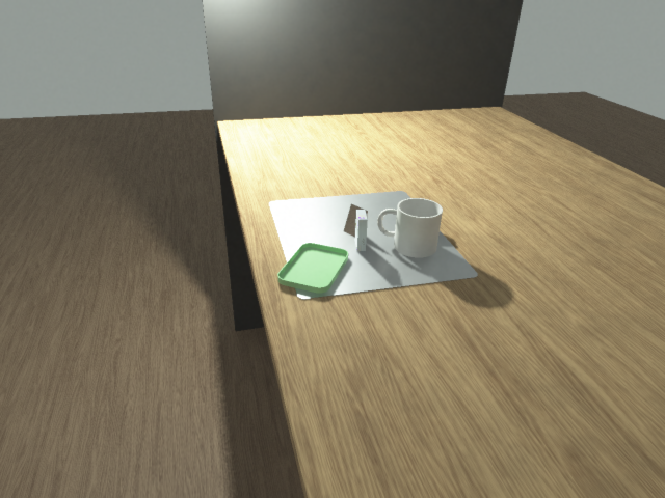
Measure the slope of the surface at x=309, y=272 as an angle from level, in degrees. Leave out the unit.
0
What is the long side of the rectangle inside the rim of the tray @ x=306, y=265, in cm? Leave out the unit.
13.7
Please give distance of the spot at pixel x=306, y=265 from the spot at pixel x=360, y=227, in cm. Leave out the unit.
12.7
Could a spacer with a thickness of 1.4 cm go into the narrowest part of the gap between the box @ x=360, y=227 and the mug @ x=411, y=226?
yes
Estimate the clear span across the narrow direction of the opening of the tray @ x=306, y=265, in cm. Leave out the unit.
9.4
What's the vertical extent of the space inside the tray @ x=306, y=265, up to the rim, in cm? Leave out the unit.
1.0
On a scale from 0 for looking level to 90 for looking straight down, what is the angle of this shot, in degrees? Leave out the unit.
31
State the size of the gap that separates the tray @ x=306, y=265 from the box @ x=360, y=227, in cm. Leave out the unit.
2.6
